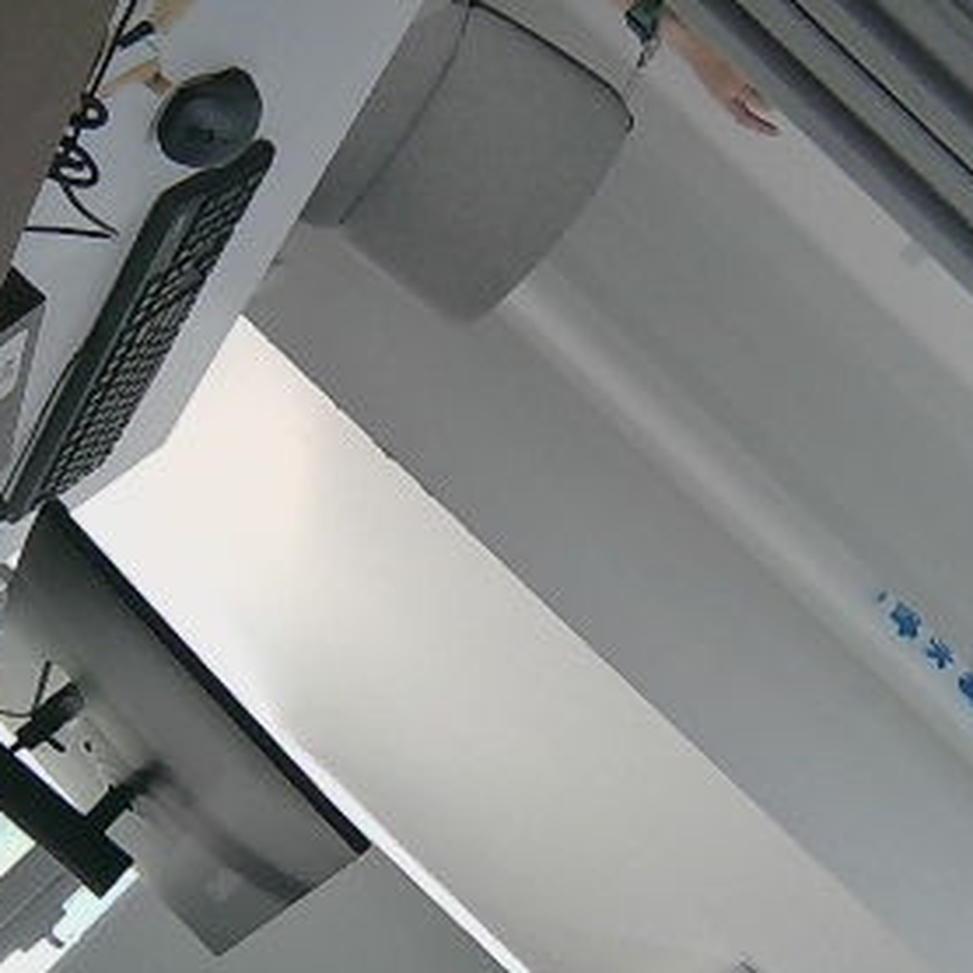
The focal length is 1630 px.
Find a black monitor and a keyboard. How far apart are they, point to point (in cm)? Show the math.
Black monitor: at (229, 834), depth ≈ 121.2 cm
Keyboard: at (190, 222), depth ≈ 127.6 cm
Gap in the image plane ≈ 47.5 cm
Depth gap = 127.6 - 121.2 = 6.4 cm
Straight-line distance = √(gap in the image plane² + depth gap²) = √(47.5² + 6.4²) = 47.9 cm
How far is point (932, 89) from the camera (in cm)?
50.6
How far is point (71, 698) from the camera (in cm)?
126.1
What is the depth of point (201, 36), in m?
1.068
